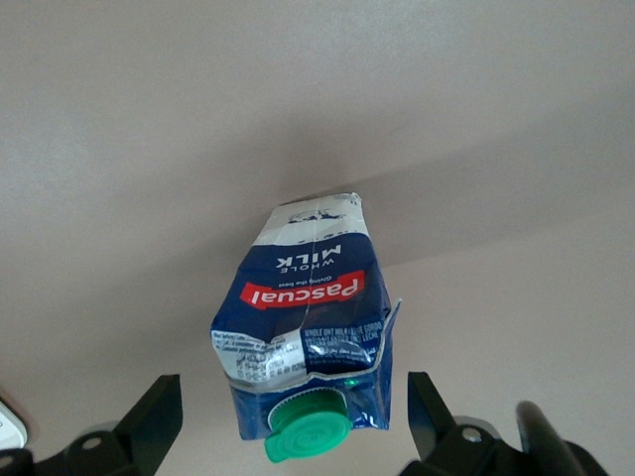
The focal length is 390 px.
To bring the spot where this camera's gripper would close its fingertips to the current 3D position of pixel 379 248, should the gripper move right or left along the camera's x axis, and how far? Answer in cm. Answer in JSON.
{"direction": "right", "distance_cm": 6.4}

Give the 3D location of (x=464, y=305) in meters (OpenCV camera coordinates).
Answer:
(0.136, 0.062, 0.360)

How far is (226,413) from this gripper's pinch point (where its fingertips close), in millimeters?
313

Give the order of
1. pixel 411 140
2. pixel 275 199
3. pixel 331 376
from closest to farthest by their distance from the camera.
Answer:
pixel 331 376 → pixel 411 140 → pixel 275 199

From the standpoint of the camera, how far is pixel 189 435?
44.7 centimetres

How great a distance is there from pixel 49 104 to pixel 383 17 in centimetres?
27.2

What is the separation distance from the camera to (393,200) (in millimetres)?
324

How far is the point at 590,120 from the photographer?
0.291 m

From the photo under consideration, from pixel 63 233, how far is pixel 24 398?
0.230 metres

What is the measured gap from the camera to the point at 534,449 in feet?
0.313

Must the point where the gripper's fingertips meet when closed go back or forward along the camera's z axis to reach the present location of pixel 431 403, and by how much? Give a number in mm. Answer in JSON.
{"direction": "back", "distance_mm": 41}

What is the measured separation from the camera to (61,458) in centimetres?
10.0

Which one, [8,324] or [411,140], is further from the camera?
[8,324]

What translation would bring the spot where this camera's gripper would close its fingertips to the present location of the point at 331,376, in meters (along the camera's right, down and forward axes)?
(0.015, -0.008, -0.020)

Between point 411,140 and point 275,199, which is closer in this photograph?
point 411,140

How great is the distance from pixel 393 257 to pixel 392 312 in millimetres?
188

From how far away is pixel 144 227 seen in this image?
347 millimetres

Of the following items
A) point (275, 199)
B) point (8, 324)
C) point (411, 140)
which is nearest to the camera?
point (411, 140)

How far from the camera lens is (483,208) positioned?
1.058 feet

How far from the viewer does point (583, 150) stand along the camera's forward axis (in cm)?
29.9

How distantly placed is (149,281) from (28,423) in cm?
27.1

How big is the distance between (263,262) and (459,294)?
0.219 m

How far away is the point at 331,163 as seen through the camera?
31.5cm

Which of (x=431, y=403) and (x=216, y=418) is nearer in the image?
(x=431, y=403)

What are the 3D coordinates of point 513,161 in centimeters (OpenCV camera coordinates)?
(15.5, -6.3, 30.6)

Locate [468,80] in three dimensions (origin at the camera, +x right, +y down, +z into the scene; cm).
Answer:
(11.1, -11.9, 28.5)

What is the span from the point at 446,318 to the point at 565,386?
0.152 metres
